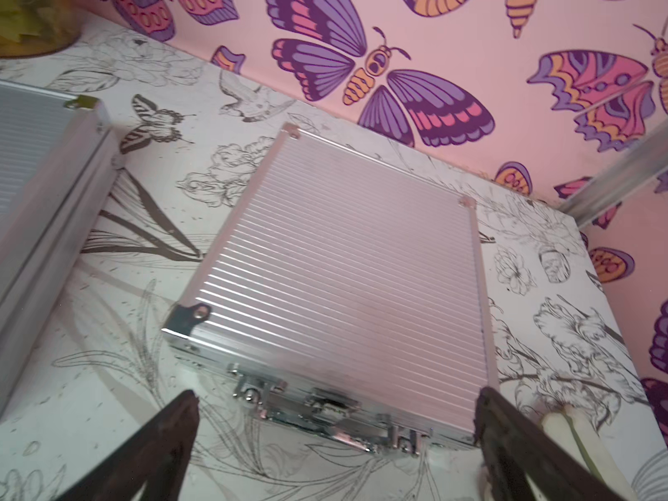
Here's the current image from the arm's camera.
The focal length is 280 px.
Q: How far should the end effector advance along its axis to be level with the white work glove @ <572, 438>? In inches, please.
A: 3.1
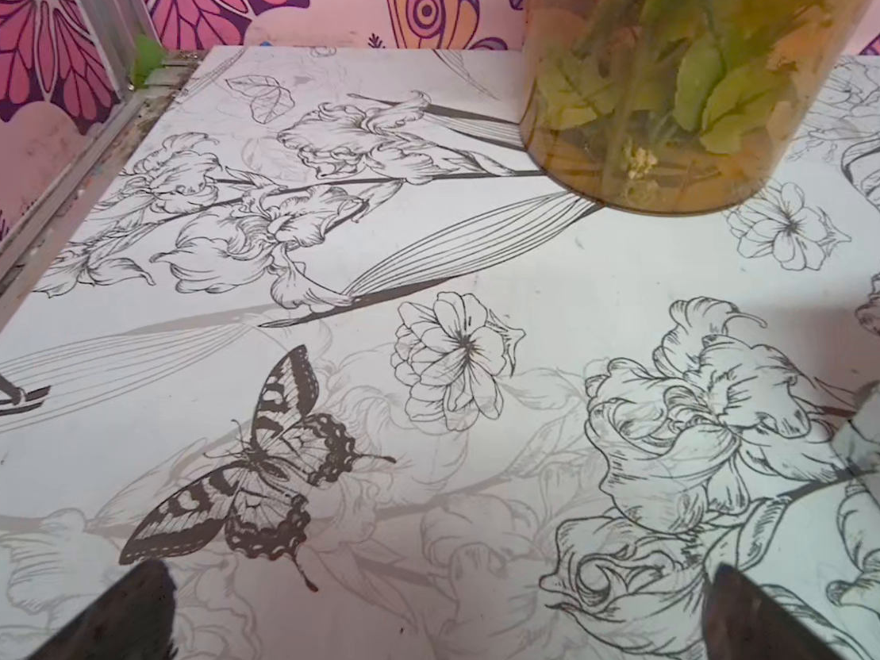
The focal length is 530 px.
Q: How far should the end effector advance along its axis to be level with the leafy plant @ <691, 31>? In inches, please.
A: 6.9
